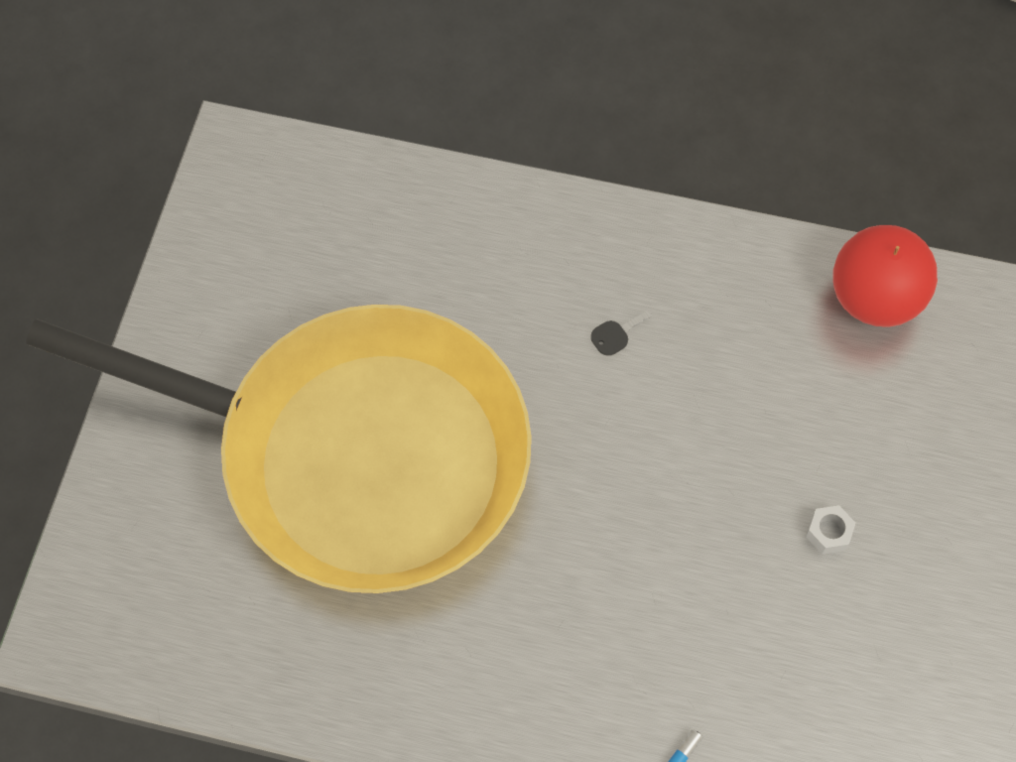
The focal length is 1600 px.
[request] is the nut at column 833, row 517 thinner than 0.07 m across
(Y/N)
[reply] Y
